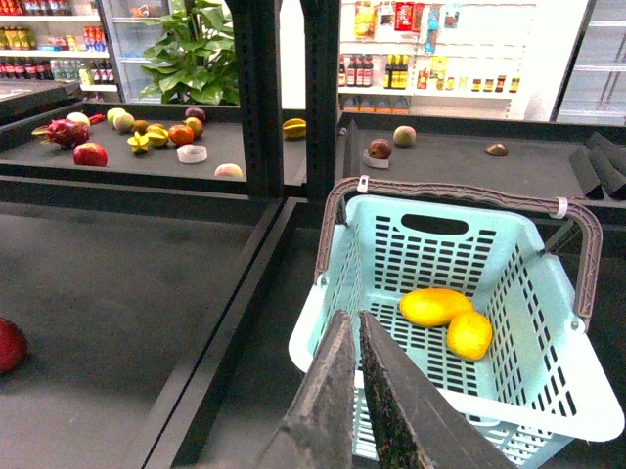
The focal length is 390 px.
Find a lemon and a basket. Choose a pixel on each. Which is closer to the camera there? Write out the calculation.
Lemon: pixel (424, 307), depth ≈ 63.1 cm
Basket: pixel (538, 393), depth ≈ 42.7 cm
Compare the depths: 42.7 < 63.1
Closer: basket
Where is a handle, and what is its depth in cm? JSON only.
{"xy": [579, 214], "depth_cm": 39.5}
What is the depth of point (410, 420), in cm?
6.3
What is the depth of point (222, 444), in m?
0.482
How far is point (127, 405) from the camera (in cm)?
53.1
